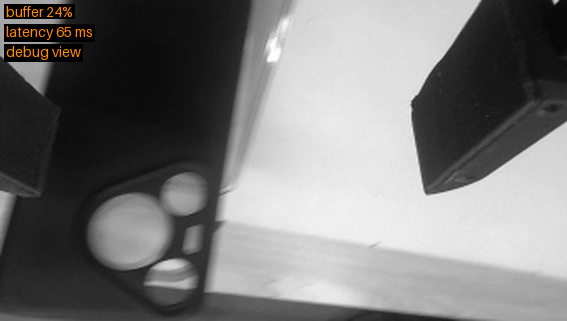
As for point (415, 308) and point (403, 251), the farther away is point (415, 308).
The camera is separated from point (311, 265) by 35.0 centimeters.
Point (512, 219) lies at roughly 33.8 centimeters from the camera.
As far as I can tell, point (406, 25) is 22.6 centimeters from the camera.
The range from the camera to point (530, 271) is 38.7 centimeters.
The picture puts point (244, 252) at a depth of 32.3 centimeters.
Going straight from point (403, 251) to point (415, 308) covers 13.4 centimeters.
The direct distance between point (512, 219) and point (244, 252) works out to 24.4 centimeters.
